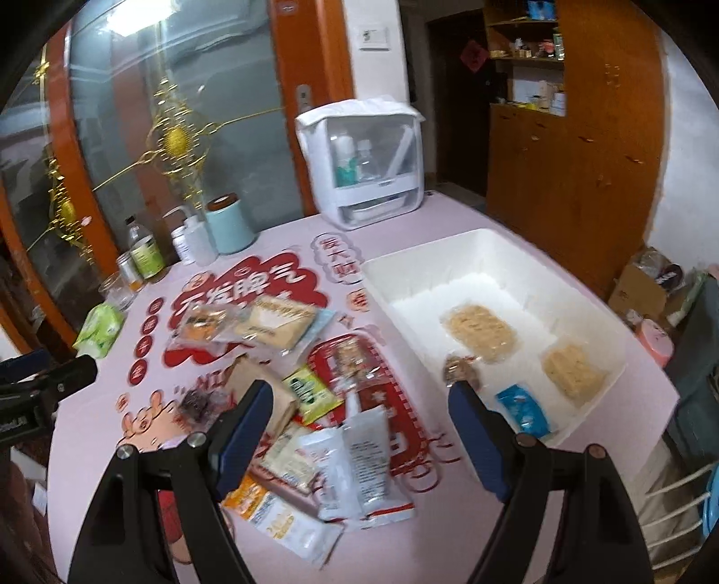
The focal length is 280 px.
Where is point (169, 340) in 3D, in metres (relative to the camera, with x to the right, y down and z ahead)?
(-0.367, 0.060, 0.435)

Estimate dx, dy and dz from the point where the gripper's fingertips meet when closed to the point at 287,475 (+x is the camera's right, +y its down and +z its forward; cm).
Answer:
(-7.7, 13.5, 11.2)

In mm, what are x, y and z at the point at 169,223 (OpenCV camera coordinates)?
(-559, -254, 636)

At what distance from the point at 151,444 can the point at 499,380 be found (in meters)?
0.49

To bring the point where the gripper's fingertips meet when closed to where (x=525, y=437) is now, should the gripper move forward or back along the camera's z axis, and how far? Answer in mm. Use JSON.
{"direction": "back", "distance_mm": 61}

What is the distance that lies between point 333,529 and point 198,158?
824 mm

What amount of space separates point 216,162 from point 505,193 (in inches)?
82.44

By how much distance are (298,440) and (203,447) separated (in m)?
0.24

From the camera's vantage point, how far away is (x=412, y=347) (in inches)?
10.52

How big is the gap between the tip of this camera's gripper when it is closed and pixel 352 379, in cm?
19.8

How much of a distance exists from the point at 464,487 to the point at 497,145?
2.32 meters

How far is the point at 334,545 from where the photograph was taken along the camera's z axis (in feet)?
0.64

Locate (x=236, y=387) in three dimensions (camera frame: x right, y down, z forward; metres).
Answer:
(-0.166, 0.104, 0.332)

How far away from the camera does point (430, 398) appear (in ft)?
0.91

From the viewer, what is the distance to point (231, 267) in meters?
0.60

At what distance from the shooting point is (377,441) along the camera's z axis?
0.24 m

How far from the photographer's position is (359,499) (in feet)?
0.67

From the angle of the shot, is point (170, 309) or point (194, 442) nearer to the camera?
point (194, 442)

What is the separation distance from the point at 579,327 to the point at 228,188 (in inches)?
33.63

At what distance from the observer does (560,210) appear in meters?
1.44

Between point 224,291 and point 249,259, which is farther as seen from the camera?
point 249,259

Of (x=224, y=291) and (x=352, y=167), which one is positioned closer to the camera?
(x=224, y=291)

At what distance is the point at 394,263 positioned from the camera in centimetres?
39.6

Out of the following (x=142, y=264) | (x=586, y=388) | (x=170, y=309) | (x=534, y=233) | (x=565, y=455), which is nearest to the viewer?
(x=565, y=455)

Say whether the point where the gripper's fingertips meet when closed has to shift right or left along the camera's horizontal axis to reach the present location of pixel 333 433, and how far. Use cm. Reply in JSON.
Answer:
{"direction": "left", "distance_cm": 2.8}

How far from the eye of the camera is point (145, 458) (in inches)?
2.24

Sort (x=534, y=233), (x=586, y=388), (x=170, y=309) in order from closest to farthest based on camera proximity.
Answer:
(x=586, y=388) → (x=170, y=309) → (x=534, y=233)
